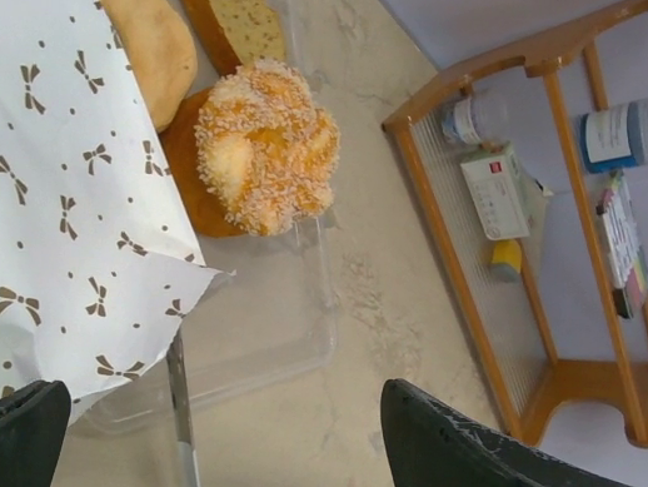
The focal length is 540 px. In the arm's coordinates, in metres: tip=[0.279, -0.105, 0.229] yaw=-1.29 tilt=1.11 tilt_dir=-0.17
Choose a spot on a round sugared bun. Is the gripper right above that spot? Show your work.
Round sugared bun: pixel (269, 134)
Where the gripper would land: (110, 380)
Gap right in the picture ≈ 0.147 m
Gap up in the picture ≈ 0.156 m
Picture right, in the arm's axes = (cos(yaw), sin(yaw)) = (cos(-1.29), sin(-1.29)) = (0.277, -0.961)
Picture up, in the arm's axes = (-sin(yaw), cos(yaw)) = (0.961, 0.277)
Move = gap right · picture right + gap up · picture up = 0.147 · (0.277, -0.961) + 0.156 · (0.961, 0.277) = (0.191, -0.098) m
Target = tip + move = (0.279, -0.105) + (0.191, -0.098) = (0.470, -0.203) m
Length of the move = √(0.191² + (-0.098)²) = 0.215 m
Lined up (within 0.02 m)? 0.215 ≥ 0.02, so no
